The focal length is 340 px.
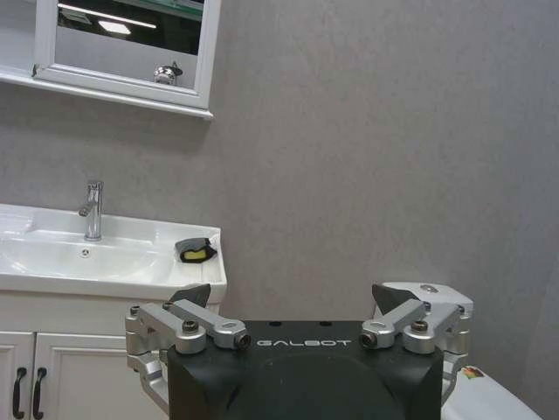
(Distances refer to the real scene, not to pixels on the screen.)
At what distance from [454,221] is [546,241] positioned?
0.491 m

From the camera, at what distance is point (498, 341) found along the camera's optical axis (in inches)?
60.88

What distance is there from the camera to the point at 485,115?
1326 mm

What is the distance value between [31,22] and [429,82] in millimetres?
1327

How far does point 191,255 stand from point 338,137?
664mm

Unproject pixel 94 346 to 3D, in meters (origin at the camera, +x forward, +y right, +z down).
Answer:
(0.748, -0.402, 0.301)

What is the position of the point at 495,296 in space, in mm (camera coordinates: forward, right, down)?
(1498, 984, 377)

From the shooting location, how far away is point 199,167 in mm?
1163

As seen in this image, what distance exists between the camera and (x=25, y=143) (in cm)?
104.6

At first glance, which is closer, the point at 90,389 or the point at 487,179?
the point at 90,389

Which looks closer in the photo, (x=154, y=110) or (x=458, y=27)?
(x=154, y=110)

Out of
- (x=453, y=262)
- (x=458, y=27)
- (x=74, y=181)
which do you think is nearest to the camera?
(x=74, y=181)

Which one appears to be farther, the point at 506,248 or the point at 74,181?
the point at 506,248

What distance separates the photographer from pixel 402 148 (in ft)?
4.221

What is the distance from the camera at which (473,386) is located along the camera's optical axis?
4.046 feet

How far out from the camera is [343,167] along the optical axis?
4.129ft

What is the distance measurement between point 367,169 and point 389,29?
0.499 metres

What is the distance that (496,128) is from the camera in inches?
52.92

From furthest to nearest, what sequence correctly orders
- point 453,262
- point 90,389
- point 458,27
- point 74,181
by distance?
point 453,262
point 458,27
point 74,181
point 90,389

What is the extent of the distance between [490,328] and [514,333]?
0.144 meters

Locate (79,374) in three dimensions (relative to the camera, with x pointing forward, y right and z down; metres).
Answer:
(0.760, -0.443, 0.368)

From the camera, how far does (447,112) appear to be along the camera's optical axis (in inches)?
50.98

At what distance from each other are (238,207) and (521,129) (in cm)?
118.9
